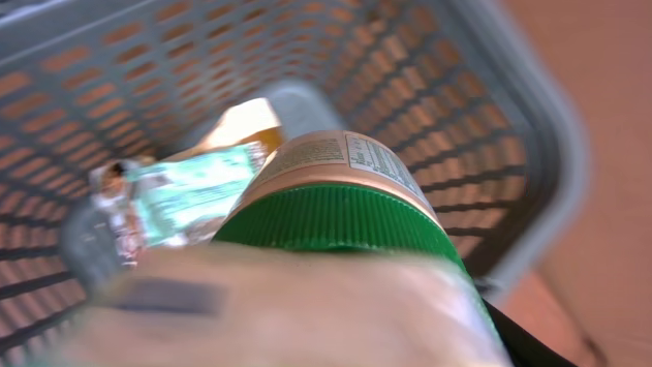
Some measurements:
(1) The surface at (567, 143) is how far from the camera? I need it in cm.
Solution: 25.5 centimeters.
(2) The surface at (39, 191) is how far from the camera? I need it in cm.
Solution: 29.0 centimeters.
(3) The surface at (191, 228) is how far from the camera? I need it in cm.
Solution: 33.4 centimeters.
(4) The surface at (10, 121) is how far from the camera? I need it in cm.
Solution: 21.4 centimeters.
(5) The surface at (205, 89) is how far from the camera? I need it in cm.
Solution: 34.3 centimeters.
